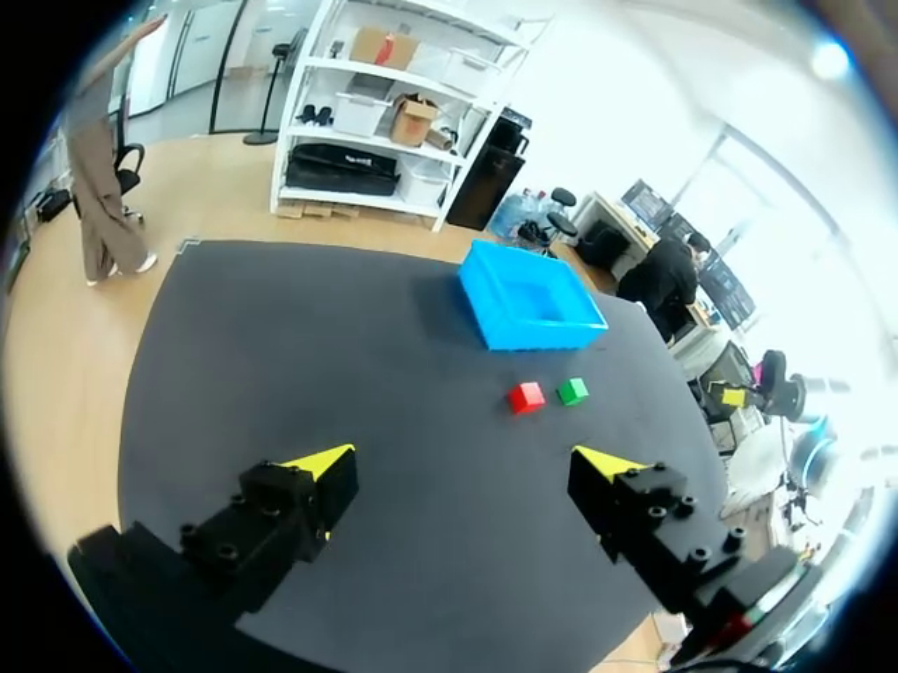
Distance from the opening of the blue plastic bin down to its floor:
7 cm
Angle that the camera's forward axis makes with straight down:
46°
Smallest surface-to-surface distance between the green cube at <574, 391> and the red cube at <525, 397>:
6 cm
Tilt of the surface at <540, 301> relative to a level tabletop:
2°
